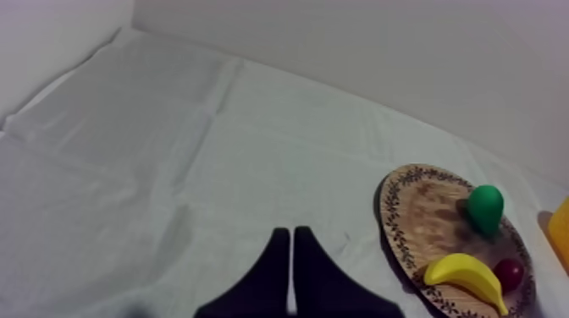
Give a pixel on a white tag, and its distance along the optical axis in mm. Not in view
